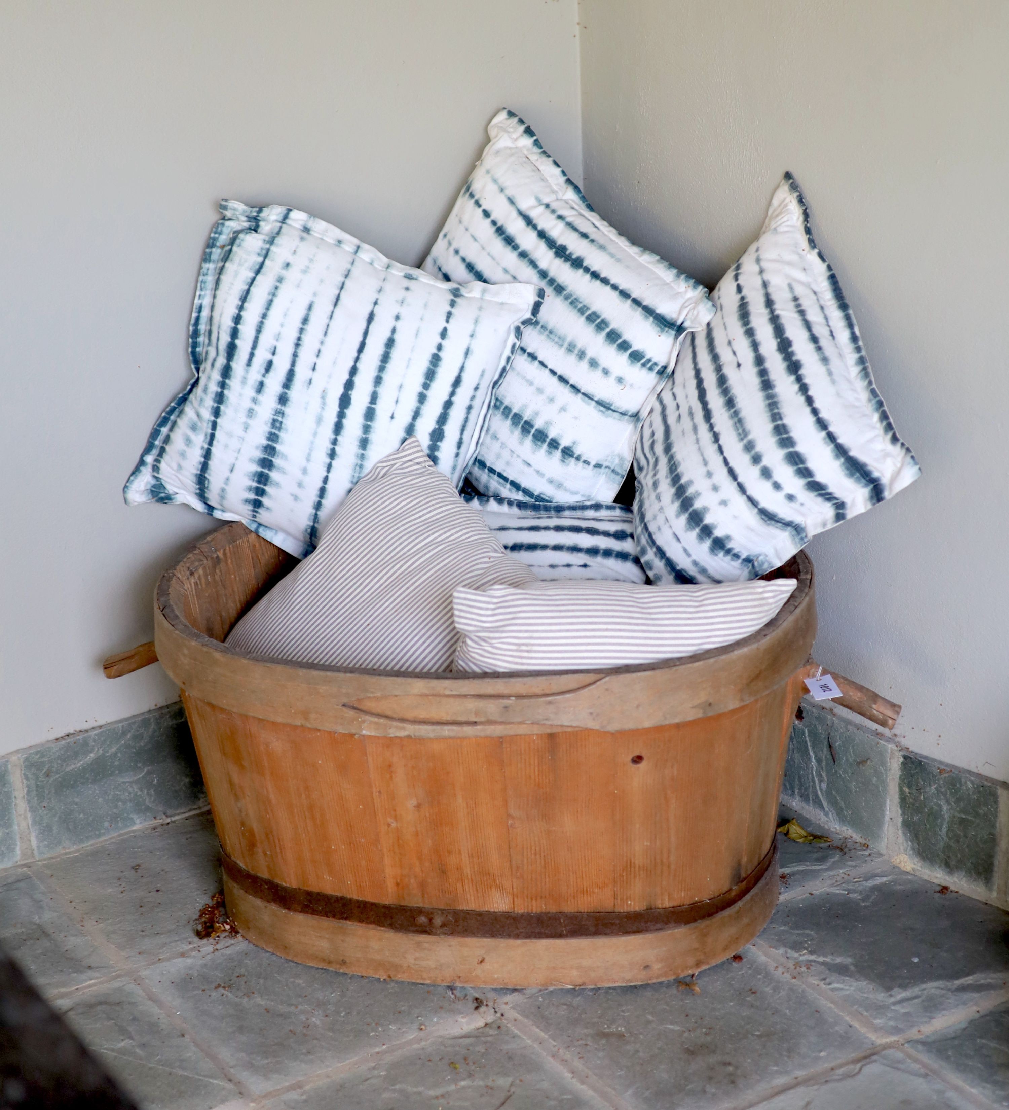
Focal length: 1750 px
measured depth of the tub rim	2.0 meters
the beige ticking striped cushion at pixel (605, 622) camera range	2.0 meters
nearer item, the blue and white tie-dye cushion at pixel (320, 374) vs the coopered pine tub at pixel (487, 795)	the coopered pine tub
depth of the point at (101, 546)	2.5 meters
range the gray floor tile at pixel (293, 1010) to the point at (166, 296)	1.0 meters
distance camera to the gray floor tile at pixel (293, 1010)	2.1 meters
